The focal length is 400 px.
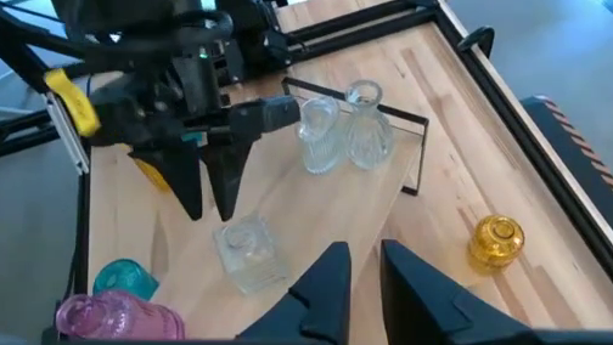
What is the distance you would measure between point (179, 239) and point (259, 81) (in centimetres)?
34.5

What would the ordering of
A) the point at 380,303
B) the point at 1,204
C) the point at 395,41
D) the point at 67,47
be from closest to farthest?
the point at 380,303 < the point at 67,47 < the point at 395,41 < the point at 1,204

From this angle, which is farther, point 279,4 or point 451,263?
point 279,4

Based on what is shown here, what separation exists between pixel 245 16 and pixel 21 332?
60.23 inches

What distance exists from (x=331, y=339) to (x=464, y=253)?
0.55 metres

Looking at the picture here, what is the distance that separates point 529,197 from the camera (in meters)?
0.57

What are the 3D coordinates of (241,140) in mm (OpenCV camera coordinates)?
(-48, -24, 302)

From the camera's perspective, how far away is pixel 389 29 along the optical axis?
805 mm

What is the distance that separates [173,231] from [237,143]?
1.293ft

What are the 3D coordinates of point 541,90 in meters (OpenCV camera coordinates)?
(1.042, -0.363, 1.703)

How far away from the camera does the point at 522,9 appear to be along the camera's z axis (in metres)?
1.99

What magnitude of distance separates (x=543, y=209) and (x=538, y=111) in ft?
4.22

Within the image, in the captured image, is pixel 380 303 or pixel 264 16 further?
pixel 264 16

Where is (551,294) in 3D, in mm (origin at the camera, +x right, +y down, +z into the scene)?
(325, 162, 497)

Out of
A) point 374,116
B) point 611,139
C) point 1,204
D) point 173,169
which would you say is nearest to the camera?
point 173,169

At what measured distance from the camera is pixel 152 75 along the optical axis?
10.96 inches

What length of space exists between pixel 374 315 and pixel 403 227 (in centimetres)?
13.7

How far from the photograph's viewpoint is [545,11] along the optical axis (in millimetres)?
1952

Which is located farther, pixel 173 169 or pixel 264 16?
pixel 264 16

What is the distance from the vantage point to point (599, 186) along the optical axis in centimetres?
140.5

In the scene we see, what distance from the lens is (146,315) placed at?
1.150ft

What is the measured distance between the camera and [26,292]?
1.59 meters

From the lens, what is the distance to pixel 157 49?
28.7cm
